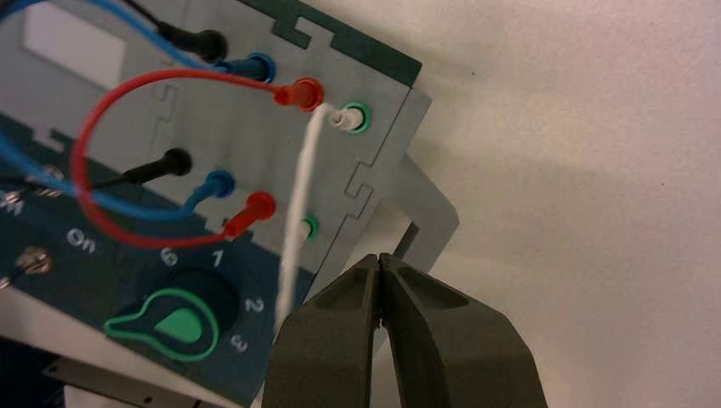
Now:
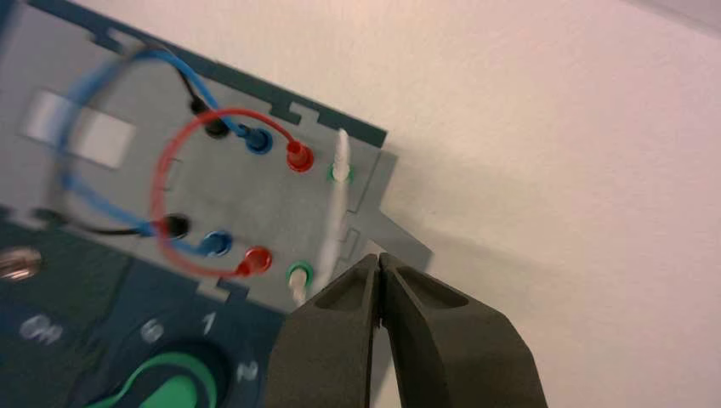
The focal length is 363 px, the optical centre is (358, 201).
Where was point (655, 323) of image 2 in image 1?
out of view
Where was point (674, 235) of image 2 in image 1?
out of view
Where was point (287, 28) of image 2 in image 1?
out of view
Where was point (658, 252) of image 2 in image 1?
out of view
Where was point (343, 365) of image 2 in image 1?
on the gripper
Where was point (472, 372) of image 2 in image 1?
on the gripper
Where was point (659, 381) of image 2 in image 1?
out of view
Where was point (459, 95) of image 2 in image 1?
out of view
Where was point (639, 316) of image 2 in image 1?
out of view
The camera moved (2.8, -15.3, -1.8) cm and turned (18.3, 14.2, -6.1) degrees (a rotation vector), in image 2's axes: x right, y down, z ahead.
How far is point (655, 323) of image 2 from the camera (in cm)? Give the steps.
In image 1: out of view, so can't triangulate
Depth ≈ 25.5 cm
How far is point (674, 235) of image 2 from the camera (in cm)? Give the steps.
In image 1: out of view, so can't triangulate
Depth ≈ 25.9 cm
